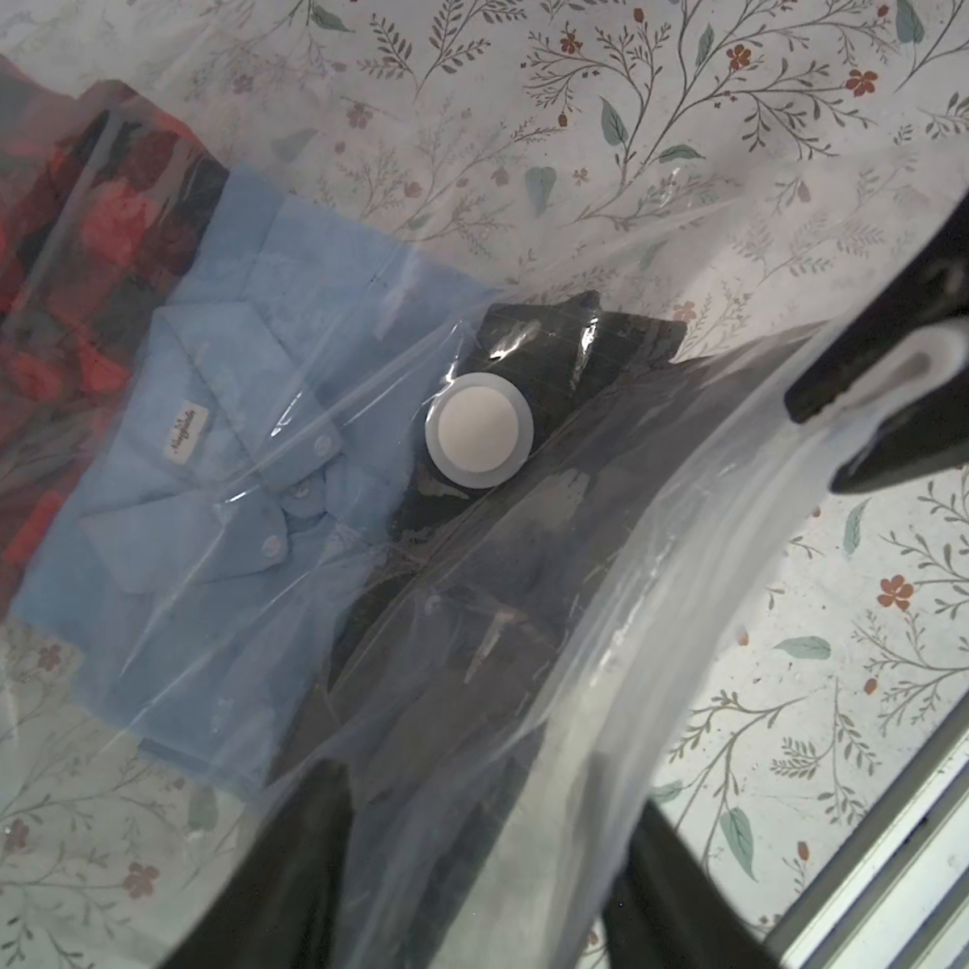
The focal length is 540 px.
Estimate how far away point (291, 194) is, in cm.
33.6
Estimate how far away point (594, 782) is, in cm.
8.1
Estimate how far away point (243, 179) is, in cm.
33.8
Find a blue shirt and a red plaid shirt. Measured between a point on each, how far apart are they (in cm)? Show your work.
Blue shirt: at (208, 556), depth ~ 31.0 cm
Red plaid shirt: at (4, 264), depth ~ 31.9 cm
Offset across the image ~ 20.4 cm
Depth offset = 31.9 - 31.0 = 0.9 cm
Distance = sqrt(offset across the image**2 + depth offset**2) = sqrt(20.4**2 + 0.9**2) = 20.4 cm
